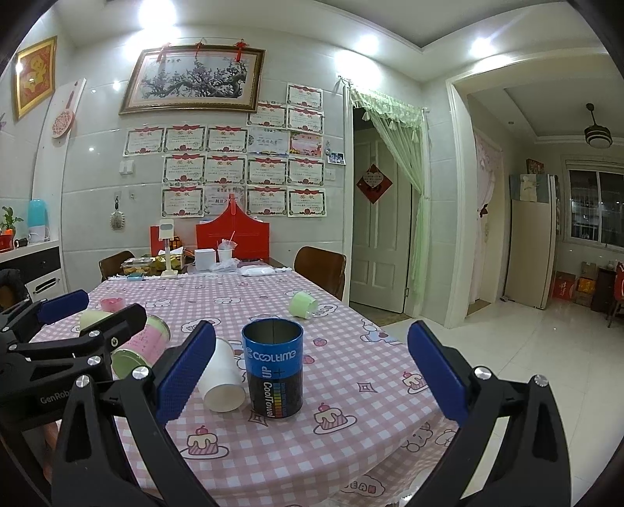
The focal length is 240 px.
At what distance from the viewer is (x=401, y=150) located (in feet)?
6.044

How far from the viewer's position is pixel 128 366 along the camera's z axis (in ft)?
0.752

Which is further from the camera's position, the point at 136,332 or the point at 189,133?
the point at 189,133

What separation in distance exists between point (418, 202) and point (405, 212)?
16.6cm

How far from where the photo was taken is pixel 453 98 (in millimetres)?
1585

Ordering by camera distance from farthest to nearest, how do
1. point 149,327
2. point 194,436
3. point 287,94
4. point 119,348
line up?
point 287,94 > point 149,327 > point 119,348 > point 194,436

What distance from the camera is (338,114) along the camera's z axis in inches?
62.91

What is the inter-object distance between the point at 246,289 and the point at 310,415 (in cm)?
56.7

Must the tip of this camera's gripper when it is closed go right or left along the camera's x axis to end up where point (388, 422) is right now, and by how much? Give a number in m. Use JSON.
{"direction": "right", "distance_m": 0.090}

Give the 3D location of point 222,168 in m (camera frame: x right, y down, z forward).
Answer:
(-0.546, -0.537, 1.353)

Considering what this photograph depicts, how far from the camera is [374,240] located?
248.6 cm

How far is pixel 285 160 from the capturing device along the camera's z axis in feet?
4.939

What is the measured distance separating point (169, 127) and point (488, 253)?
3.459 metres

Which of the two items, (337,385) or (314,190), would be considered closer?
(337,385)

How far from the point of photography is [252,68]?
1274 mm

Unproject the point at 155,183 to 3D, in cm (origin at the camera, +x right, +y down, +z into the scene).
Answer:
(-94.1, -43.5, 119.4)

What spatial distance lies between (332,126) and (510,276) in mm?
2946

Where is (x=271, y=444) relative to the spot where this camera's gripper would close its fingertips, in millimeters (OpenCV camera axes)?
(-43, 163, 65)

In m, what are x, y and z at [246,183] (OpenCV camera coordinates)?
(-0.403, -0.449, 1.429)

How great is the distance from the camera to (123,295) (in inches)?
23.33

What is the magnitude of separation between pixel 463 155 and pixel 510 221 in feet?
5.078

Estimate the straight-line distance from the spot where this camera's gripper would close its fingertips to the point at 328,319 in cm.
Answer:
43.2

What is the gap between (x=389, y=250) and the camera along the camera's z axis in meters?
2.377

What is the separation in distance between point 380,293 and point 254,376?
242.0 centimetres

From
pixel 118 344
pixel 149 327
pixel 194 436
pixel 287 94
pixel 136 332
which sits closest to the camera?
pixel 118 344

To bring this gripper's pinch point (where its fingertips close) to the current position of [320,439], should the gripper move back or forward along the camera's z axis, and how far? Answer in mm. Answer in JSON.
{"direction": "forward", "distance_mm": 76}

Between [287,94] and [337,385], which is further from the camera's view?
[287,94]
